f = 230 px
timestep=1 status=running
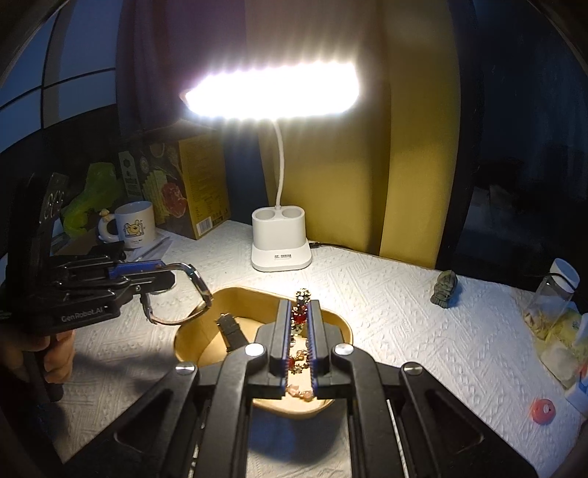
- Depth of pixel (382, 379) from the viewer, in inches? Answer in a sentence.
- The photo places pixel (382, 379) at a depth of 2.6 in.
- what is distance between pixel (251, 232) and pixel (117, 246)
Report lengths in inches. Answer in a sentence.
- The distance separating pixel (251, 232) and pixel (117, 246) is roughly 11.9 in.
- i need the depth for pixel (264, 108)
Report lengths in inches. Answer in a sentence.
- Seen from the camera, pixel (264, 108) lies at a depth of 7.4 in.
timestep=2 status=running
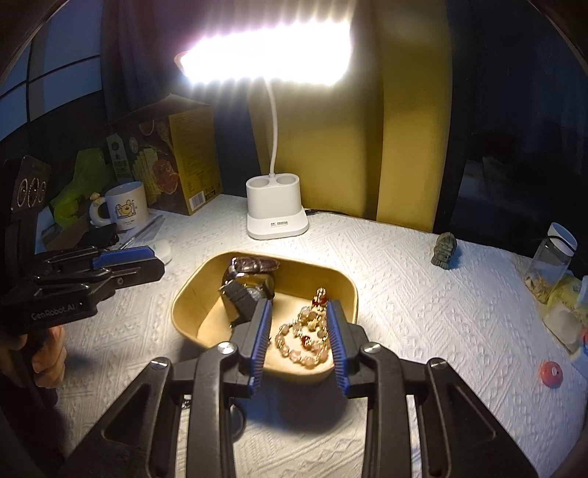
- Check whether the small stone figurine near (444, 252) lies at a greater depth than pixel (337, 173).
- no
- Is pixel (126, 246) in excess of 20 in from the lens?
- no
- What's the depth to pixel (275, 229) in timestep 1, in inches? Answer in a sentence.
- From where the picture was taken, pixel (275, 229) in timestep 1 is about 14.8 in away.
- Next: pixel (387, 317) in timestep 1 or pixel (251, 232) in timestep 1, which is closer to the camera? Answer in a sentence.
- Depth-wise, of pixel (387, 317) in timestep 1 and pixel (251, 232) in timestep 1, the nearer is pixel (387, 317) in timestep 1.
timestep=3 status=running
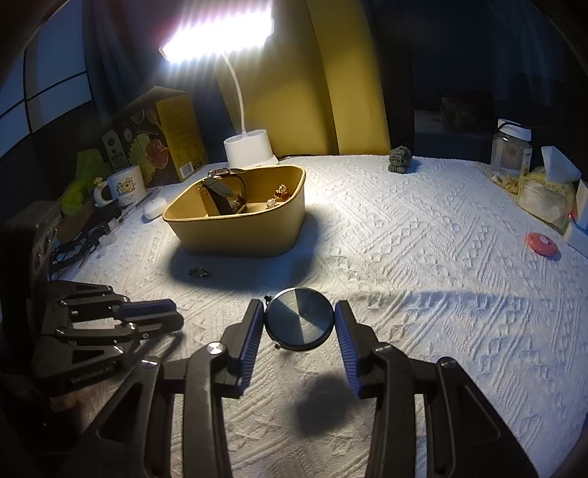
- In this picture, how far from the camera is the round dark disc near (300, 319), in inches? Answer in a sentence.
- The z-distance from the camera to the round dark disc near (300, 319) is 4.5 in.
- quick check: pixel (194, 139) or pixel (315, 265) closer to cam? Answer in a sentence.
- From the camera's viewpoint, the closer of pixel (194, 139) and pixel (315, 265) is pixel (315, 265).
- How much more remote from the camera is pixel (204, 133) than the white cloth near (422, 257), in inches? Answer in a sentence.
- The additional distance from the camera to pixel (204, 133), beyond the white cloth near (422, 257), is 12.7 in.
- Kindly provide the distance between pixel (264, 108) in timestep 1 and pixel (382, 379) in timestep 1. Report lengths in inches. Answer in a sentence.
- The vector from pixel (264, 108) in timestep 1 to pixel (382, 379) in timestep 1 has a length of 8.9 in.
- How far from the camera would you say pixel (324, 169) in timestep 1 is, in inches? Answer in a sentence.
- The camera's distance to pixel (324, 169) in timestep 1 comes out to 14.1 in.
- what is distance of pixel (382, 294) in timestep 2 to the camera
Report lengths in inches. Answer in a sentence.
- Seen from the camera, pixel (382, 294) in timestep 2 lies at a depth of 10.1 in.
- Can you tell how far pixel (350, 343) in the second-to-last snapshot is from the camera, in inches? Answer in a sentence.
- Relative to the camera, pixel (350, 343) in the second-to-last snapshot sits at a depth of 3.2 in.
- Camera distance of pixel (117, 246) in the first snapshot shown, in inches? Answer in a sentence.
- Pixel (117, 246) in the first snapshot shown lies at roughly 14.3 in from the camera.
